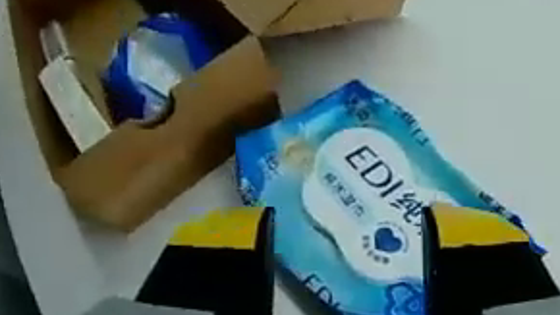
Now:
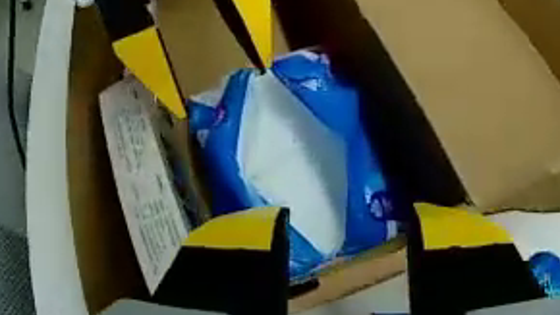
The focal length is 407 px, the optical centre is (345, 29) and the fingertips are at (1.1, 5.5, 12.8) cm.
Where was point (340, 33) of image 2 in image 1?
out of view
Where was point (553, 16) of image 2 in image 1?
out of view
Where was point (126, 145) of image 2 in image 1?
[60, 92]
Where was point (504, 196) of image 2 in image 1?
[270, 21]
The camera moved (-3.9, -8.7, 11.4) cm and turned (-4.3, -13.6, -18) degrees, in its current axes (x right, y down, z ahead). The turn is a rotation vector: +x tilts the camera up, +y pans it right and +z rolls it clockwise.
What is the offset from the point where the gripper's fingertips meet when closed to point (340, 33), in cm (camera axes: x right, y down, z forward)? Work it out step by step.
In image 1: out of view, so can't triangulate
Estimated depth ~ 22.6 cm
Right of the camera = (x - centre x) * depth / focal length = (340 - 345) * 22.6 / 407 = -0.3 cm
Down from the camera = (y - centre y) * depth / focal length = (33 - 29) * 22.6 / 407 = 0.2 cm
From the fingertips = (right, down, depth) - fingertips = (-0.3, 0.2, 22.6) - (1.1, 5.5, 12.8) = (-1.4, -5.3, 9.8) cm
If I closed now, would that point be between the fingertips? no
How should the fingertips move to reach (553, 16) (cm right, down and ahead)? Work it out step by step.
In image 1: out of view, so can't triangulate
Estimated depth ~ 26.4 cm
Right of the camera ~ 14.8 cm
Down from the camera ~ -0.9 cm
From the fingertips = (right, down, depth) - fingertips = (14.8, -0.9, 26.4) - (1.1, 5.5, 12.8) = (13.7, -6.4, 13.6) cm
If I closed now, would that point be between the fingertips? no
